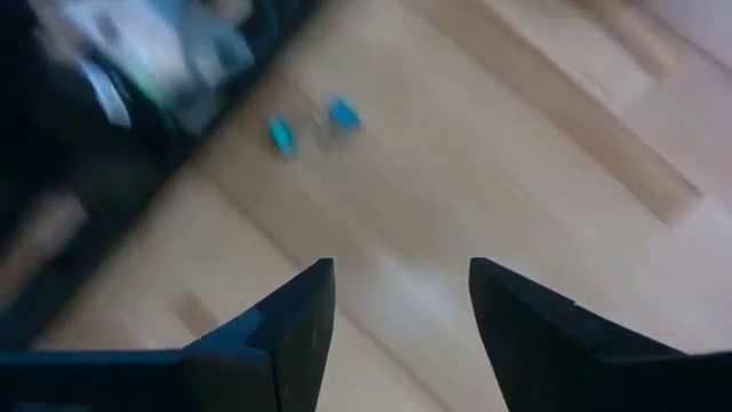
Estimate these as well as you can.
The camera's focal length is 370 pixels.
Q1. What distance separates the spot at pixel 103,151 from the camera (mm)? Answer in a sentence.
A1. The camera is separated from the spot at pixel 103,151 by 165 millimetres.

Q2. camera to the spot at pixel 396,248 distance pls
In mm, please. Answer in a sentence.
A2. In camera coordinates, the spot at pixel 396,248 has a depth of 197 millimetres.

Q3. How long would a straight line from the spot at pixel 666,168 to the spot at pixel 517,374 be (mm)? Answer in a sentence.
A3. The 3D distance between the spot at pixel 666,168 and the spot at pixel 517,374 comes to 163 millimetres.

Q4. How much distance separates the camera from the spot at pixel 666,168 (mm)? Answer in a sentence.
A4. The spot at pixel 666,168 lies at roughly 180 millimetres from the camera.

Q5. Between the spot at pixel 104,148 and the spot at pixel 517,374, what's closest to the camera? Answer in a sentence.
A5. In the depth comparison of the spot at pixel 104,148 and the spot at pixel 517,374, the closer one is the spot at pixel 517,374.

